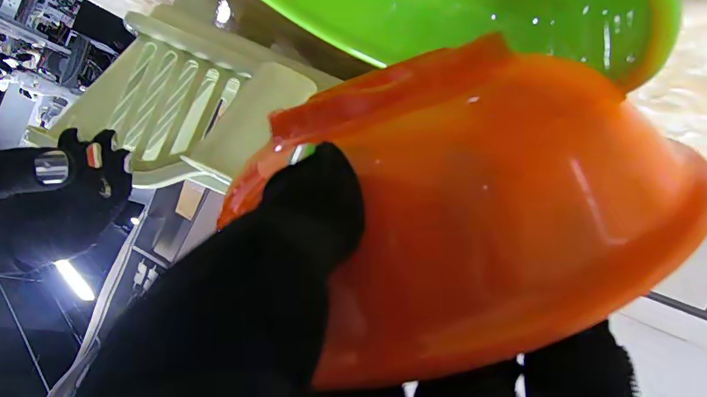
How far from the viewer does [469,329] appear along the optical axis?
10.0 centimetres

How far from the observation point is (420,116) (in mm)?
122

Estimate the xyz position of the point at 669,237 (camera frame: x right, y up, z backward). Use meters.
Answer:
(0.070, -0.008, -0.100)

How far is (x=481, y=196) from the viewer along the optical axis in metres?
0.11

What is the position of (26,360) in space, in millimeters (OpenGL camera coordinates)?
(-2345, -1176, -3548)

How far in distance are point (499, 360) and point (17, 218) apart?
0.928ft

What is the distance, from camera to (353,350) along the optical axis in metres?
0.10

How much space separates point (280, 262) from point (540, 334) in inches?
2.33

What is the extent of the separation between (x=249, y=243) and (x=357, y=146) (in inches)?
2.11

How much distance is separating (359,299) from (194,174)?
349mm

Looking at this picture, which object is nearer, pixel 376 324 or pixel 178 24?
pixel 376 324

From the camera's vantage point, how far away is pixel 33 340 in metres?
3.70

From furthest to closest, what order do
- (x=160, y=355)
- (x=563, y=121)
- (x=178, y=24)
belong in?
(x=178, y=24) → (x=563, y=121) → (x=160, y=355)

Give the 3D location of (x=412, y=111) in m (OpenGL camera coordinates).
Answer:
(0.015, 0.022, -0.124)

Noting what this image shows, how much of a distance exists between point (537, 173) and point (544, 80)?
0.090ft

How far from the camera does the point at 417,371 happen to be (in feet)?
0.33

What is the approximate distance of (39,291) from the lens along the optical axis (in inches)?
160.42

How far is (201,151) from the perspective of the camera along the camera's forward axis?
1.222 feet

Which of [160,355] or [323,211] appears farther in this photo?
[323,211]

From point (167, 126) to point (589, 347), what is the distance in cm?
41.1

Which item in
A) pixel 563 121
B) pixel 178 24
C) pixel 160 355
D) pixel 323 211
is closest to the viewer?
pixel 160 355

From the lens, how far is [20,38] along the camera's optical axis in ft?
13.61

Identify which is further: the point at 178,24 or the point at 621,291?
the point at 178,24
